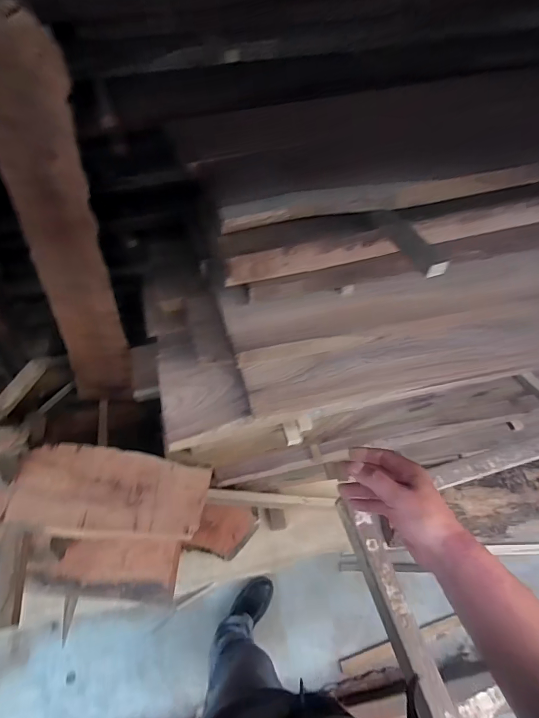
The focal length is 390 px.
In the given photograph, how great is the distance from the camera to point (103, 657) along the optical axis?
1.163 m

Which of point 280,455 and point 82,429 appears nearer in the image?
point 280,455

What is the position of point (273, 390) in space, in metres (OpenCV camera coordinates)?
(0.007, 0.074, 0.888)

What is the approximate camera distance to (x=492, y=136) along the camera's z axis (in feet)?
2.536

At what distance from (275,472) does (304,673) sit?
652mm

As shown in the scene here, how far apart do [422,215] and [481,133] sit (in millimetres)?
171

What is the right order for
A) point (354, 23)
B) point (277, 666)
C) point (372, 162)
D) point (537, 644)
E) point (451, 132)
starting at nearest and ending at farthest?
point (537, 644) < point (451, 132) < point (372, 162) < point (354, 23) < point (277, 666)

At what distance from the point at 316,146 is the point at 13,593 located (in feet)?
4.017

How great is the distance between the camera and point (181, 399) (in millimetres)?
917

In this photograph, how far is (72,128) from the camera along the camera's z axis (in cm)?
89.1

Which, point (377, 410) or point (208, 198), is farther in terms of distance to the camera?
point (377, 410)

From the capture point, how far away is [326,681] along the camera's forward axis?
1167mm

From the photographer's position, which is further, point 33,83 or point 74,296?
point 74,296

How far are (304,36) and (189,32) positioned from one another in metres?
0.296

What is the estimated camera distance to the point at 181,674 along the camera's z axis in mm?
1184

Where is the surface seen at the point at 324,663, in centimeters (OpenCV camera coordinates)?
(17.4, 98.0, 119.0)

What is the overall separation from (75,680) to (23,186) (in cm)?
146.2

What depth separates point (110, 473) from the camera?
0.813 metres

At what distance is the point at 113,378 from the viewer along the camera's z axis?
1.349m

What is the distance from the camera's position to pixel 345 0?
101.8 centimetres

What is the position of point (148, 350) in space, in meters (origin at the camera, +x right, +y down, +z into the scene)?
(-0.402, -0.024, 1.253)

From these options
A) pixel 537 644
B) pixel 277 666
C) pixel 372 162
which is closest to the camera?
pixel 537 644

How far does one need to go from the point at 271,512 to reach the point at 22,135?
1244 millimetres
